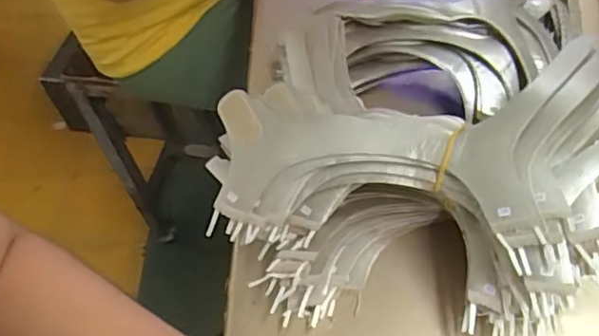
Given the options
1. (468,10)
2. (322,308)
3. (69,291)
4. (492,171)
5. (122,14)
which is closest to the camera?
(69,291)

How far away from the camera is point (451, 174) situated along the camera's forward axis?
390 millimetres

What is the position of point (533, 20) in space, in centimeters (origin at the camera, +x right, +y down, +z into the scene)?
(20.9, -13.2, 52.7)

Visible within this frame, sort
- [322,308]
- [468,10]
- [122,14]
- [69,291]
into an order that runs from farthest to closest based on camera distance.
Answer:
1. [122,14]
2. [468,10]
3. [322,308]
4. [69,291]

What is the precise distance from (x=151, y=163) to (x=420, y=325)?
2.873 feet

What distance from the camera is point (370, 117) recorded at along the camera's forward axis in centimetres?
42.4

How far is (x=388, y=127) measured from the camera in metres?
0.420

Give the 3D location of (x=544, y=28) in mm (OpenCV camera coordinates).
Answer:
(216, -123, 522)

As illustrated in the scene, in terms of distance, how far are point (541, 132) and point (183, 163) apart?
39.88 inches

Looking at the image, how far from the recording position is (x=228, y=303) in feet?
1.500

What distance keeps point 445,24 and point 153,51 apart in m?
0.435

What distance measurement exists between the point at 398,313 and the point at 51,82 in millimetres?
778

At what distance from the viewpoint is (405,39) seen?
0.517 meters

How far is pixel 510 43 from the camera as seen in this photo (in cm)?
50.7

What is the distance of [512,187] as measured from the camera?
1.206 ft

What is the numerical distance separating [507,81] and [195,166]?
0.904 m

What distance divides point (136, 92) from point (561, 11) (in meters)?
0.622

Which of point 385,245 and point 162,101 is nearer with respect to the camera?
point 385,245

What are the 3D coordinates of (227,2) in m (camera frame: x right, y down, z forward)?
(-0.094, -0.219, 0.818)

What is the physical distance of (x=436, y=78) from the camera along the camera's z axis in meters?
0.544

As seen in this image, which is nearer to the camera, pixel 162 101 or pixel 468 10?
pixel 468 10

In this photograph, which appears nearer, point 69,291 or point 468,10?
point 69,291

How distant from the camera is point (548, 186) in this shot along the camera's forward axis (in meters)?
0.365
